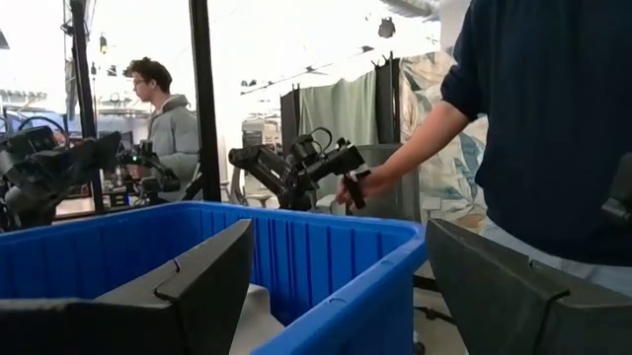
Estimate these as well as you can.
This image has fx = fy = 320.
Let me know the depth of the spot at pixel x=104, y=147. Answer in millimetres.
521 millimetres.
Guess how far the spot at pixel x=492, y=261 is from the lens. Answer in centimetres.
7.4 centimetres.
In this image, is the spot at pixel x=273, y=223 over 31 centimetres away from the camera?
Yep.
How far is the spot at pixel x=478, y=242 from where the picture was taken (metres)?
0.086 metres.
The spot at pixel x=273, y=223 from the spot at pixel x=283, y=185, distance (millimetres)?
484 millimetres.
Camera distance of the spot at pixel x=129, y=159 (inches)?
22.0 inches.
